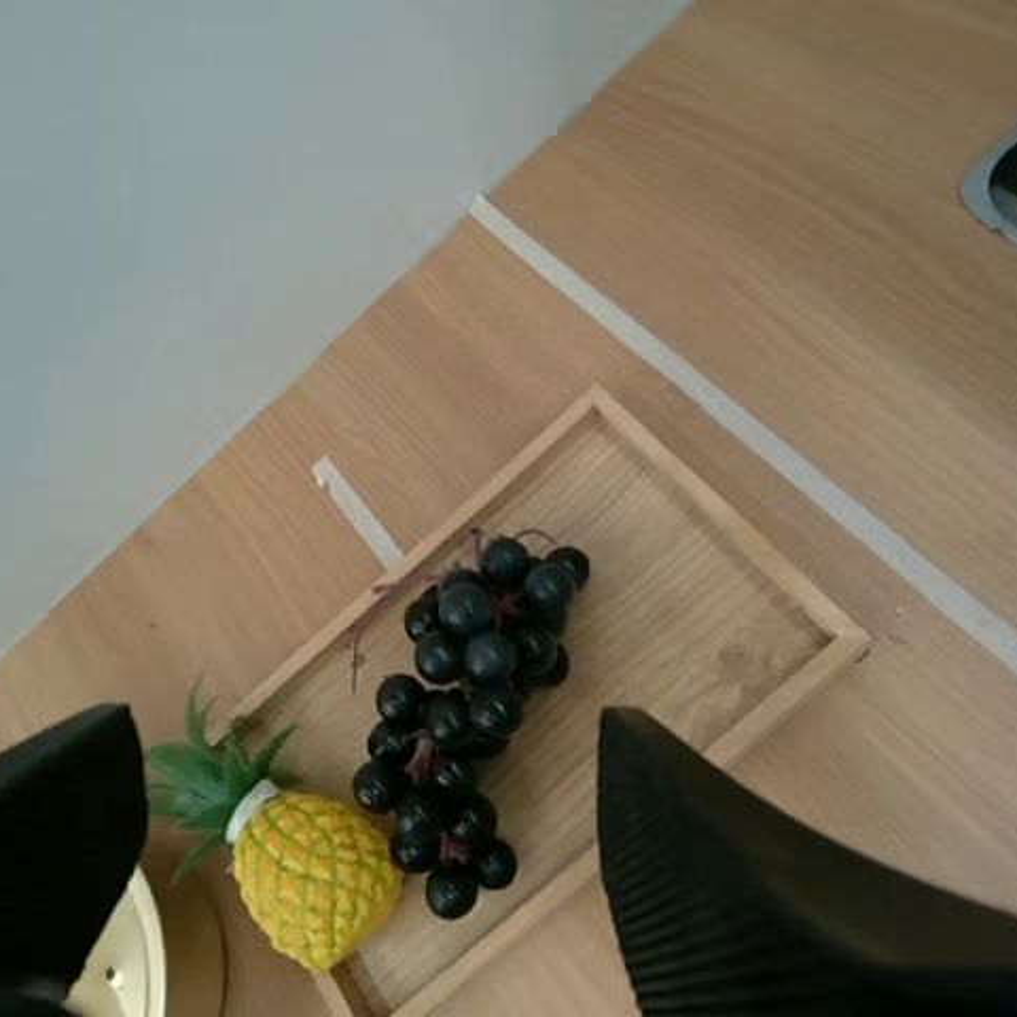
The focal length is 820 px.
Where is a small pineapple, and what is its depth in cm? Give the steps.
Position in the image: (320, 884)
Edge pixels: (155, 749), (388, 914)
Size in pixels = √((388 - 155)² + (914 - 749)²) = 286 px
Physical size ≈ 11.7 cm
Distance = focal length · physical size / size in pixels = 820 · 11.7 / 286 = 33.5 cm
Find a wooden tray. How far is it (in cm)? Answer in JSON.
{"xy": [698, 626], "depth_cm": 34.3}
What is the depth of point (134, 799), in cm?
11.2
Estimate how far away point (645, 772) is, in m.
0.095
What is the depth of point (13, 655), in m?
0.491
